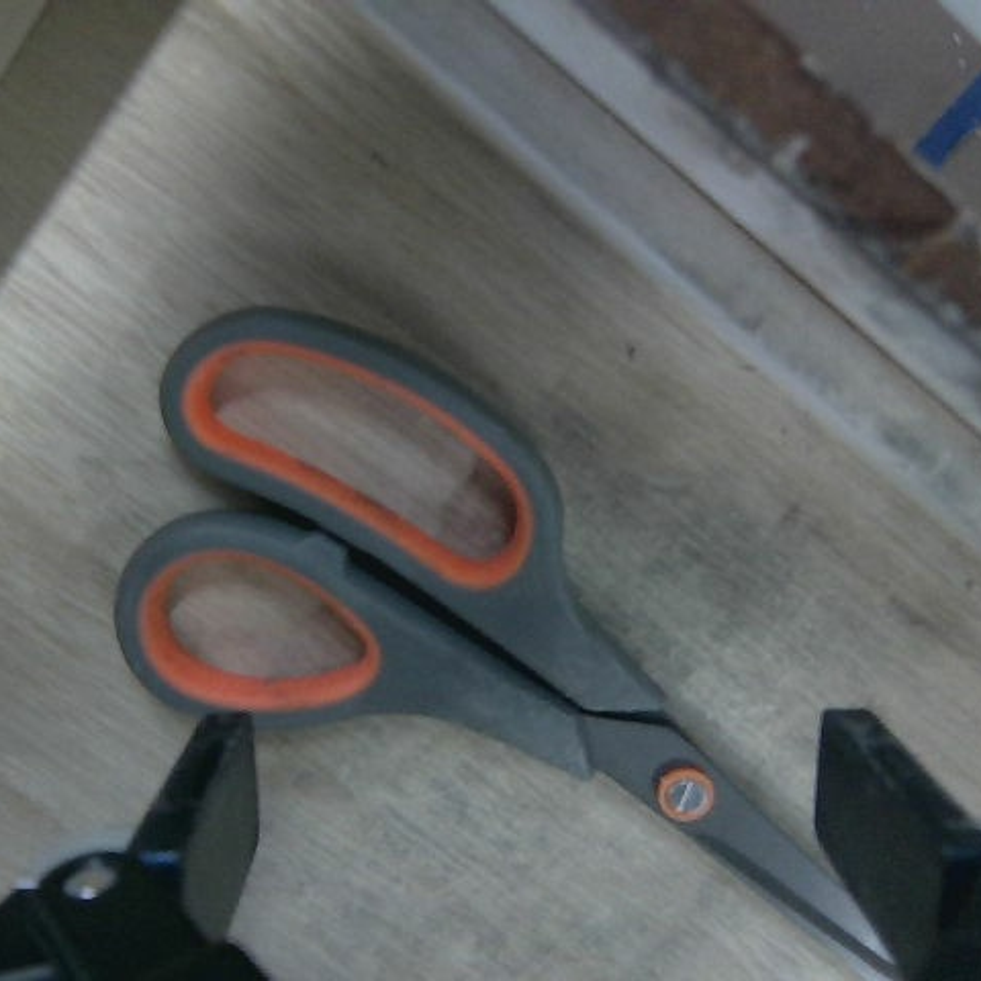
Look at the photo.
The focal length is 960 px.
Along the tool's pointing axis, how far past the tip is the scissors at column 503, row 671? 0.014 metres
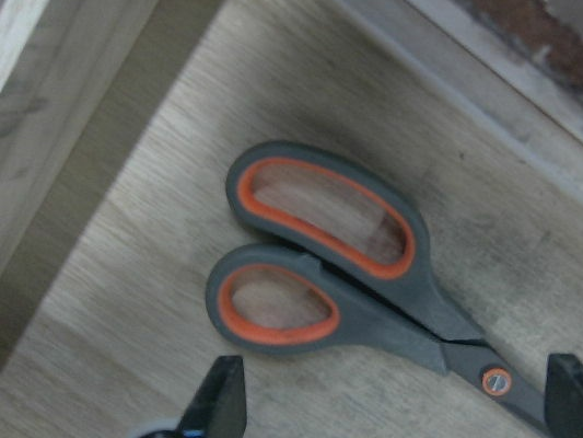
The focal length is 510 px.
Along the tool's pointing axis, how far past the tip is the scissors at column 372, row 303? 0.023 metres
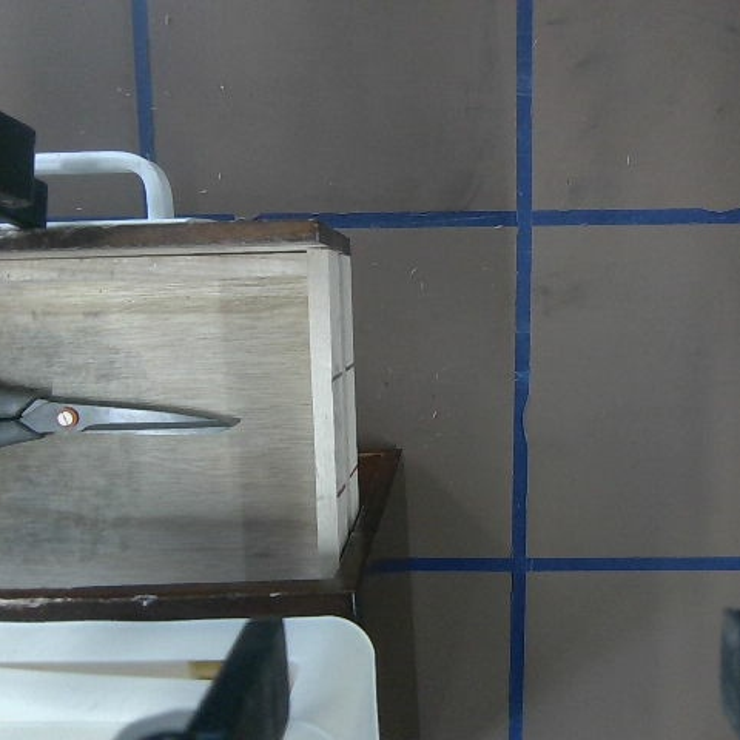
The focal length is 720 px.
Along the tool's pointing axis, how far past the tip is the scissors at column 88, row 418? 0.130 metres
